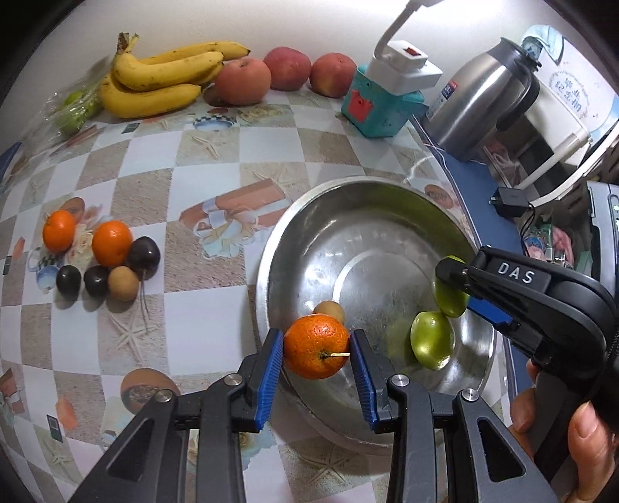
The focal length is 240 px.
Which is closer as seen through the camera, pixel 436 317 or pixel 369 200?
pixel 436 317

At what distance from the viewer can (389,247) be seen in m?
0.219

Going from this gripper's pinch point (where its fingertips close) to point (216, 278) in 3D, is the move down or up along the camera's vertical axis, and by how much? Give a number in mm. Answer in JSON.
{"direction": "up", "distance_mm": 30}

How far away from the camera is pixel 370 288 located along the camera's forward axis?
0.657 ft

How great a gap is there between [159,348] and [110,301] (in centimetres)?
5.9

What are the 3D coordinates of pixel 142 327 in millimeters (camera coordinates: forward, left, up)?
(140, 127, -41)

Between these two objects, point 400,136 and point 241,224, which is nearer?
point 241,224

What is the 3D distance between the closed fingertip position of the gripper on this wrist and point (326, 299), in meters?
0.057

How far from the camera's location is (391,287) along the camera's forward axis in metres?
0.206

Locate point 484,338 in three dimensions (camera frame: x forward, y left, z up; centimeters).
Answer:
(18.8, -17.3, -6.7)

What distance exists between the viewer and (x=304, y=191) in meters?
0.214

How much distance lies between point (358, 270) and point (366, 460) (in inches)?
6.54

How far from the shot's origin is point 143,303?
0.478 ft

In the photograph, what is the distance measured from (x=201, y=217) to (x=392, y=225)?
0.178m

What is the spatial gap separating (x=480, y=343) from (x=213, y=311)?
247 millimetres

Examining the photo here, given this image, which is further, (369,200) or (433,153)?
(433,153)

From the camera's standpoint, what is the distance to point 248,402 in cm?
7.0

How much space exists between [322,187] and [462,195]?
0.831ft

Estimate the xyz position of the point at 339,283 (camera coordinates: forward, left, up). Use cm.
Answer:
(19.3, -2.2, -0.9)

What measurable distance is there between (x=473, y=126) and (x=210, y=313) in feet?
1.524

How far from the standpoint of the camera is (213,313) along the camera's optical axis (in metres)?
0.159

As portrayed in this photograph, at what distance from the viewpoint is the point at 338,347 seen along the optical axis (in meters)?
0.115

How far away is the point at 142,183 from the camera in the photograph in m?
0.172

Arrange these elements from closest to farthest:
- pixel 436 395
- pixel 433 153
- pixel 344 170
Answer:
pixel 436 395
pixel 344 170
pixel 433 153

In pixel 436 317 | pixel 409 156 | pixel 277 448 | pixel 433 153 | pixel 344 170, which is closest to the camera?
pixel 277 448

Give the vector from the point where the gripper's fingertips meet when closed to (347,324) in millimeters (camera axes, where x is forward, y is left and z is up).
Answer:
(53, -27, -6)

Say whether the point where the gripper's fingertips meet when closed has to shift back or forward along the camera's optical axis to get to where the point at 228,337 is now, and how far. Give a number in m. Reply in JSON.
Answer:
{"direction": "forward", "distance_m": 0.026}
